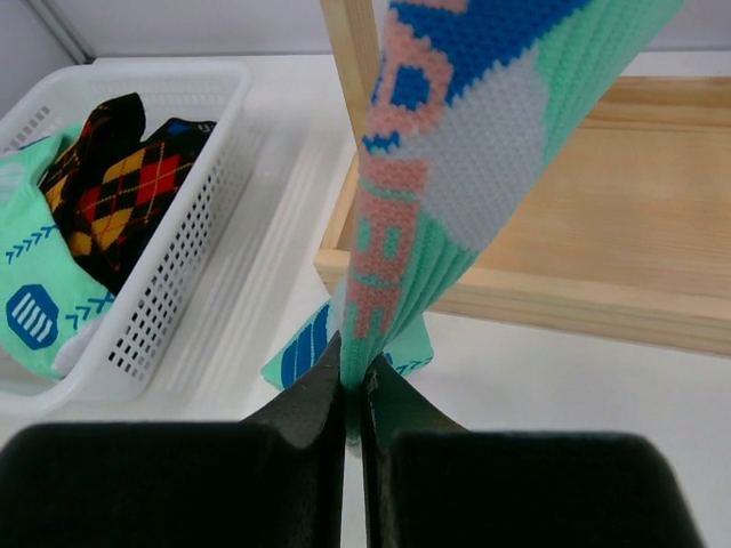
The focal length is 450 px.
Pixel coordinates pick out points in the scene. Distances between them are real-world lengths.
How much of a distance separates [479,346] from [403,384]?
0.256 meters

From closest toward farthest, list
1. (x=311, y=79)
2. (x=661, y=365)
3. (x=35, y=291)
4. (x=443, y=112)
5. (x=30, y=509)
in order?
(x=30, y=509) < (x=443, y=112) < (x=661, y=365) < (x=35, y=291) < (x=311, y=79)

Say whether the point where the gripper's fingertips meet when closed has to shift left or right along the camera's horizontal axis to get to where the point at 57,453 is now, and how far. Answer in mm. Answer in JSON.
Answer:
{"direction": "left", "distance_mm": 19}

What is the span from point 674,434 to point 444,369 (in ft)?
0.499

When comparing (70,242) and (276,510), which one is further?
(70,242)

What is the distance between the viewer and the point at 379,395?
0.092m

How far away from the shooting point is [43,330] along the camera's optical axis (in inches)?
13.33

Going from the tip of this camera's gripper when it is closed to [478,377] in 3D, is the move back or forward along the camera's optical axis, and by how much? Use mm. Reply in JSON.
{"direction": "forward", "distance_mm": 180}

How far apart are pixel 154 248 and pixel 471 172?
302 mm

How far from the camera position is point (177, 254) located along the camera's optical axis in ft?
1.216

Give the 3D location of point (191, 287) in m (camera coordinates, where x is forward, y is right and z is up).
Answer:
(0.411, -0.160, -0.009)

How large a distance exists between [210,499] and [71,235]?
1.370ft

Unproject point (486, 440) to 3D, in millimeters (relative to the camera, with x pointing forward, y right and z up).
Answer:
(34, 9, -12)

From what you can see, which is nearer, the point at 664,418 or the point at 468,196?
the point at 468,196

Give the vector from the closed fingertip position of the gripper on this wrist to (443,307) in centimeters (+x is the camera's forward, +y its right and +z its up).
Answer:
(20.4, 6.5, -0.3)

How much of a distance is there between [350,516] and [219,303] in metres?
0.216

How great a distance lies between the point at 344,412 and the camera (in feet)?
0.272

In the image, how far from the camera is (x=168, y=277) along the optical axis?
1.198 feet

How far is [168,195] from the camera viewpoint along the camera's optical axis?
0.391 meters

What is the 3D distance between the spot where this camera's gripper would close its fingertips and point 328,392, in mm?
56

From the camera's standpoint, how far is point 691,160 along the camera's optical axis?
0.389 m

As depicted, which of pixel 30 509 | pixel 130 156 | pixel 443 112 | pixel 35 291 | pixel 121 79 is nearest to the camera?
pixel 30 509

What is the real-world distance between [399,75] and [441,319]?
309 mm

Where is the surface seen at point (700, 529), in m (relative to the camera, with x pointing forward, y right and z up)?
(0.258, 0.195, -0.146)

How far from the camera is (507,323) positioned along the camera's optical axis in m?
0.346

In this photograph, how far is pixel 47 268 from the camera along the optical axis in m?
0.344

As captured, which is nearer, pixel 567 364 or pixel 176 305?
pixel 567 364
